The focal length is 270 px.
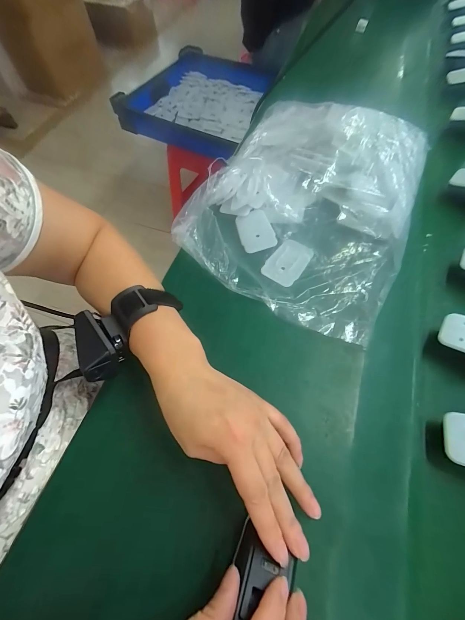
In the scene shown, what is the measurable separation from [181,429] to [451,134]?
0.603 m

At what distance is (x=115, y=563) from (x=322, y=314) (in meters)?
0.293

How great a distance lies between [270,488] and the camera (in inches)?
7.45

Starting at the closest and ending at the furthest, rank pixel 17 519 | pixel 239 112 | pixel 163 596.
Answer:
pixel 163 596 → pixel 17 519 → pixel 239 112

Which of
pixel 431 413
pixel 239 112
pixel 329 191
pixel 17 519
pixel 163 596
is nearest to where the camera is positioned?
pixel 163 596

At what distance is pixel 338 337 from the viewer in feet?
0.931

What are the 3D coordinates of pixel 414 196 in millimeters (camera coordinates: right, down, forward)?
(240, -149, 355)

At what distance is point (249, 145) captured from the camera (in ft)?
1.322

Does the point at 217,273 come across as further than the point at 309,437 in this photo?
Yes

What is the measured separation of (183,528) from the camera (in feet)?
0.749

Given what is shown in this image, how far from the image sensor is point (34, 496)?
236mm

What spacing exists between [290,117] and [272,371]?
1.230 feet

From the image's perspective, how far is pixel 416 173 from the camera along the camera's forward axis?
362 mm

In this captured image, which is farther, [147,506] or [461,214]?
[461,214]

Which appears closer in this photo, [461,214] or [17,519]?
[17,519]

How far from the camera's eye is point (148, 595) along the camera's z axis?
0.202 metres

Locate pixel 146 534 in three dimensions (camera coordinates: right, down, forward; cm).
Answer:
(-7.3, 19.0, 22.8)

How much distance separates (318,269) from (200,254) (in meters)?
0.147

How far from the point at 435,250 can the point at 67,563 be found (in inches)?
20.18

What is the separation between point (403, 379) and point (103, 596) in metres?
0.316

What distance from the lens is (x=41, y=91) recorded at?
158.6 centimetres

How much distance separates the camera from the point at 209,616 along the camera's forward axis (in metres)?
0.162

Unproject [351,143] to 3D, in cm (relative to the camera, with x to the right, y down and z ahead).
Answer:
(15.1, -21.2, 34.1)
